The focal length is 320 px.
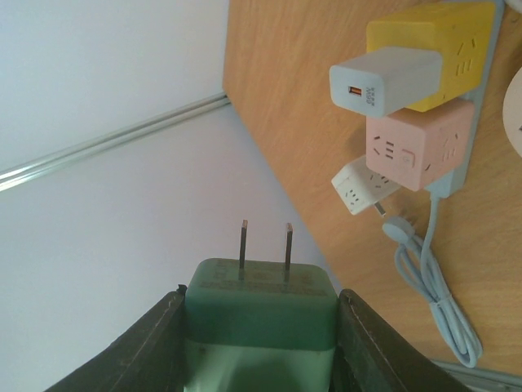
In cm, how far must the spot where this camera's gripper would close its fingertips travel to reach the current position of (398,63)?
17.5

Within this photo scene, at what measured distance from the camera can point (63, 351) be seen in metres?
0.605

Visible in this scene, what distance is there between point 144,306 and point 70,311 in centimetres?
14.2

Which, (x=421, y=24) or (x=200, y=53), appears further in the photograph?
(x=200, y=53)

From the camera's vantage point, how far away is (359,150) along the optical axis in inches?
17.50

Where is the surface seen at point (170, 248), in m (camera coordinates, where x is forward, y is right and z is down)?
(0.710, -0.196, 0.122)

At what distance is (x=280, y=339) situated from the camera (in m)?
0.081

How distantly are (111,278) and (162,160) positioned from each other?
0.953ft

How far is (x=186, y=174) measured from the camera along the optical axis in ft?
2.557

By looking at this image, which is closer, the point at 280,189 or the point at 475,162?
the point at 475,162

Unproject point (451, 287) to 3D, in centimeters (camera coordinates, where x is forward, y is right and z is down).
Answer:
(39.9, 24.2, 11.7)

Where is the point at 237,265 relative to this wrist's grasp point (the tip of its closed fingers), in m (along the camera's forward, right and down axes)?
(0.003, -0.007, -0.012)

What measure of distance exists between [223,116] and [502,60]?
26.82 inches

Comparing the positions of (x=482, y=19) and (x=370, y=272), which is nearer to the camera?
(x=482, y=19)

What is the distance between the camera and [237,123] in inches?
33.73

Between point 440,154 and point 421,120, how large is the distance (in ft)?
0.120

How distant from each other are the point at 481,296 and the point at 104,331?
2.098ft

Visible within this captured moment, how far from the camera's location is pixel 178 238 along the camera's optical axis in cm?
72.1

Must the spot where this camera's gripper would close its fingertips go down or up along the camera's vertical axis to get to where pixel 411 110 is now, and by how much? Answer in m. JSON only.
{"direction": "up", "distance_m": 0.099}

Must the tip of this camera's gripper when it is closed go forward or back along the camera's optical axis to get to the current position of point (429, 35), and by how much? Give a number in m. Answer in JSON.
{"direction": "forward", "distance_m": 0.104}

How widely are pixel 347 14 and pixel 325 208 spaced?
1.104ft

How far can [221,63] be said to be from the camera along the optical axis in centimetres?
74.4

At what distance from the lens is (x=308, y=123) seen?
533 millimetres

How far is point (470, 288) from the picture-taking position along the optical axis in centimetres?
37.3

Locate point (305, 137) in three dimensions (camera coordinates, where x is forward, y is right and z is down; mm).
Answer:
(559, 81, -97)

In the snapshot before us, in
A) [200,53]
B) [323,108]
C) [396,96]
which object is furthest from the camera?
[200,53]

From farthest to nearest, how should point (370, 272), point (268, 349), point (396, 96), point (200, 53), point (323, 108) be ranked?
point (200, 53)
point (370, 272)
point (323, 108)
point (396, 96)
point (268, 349)
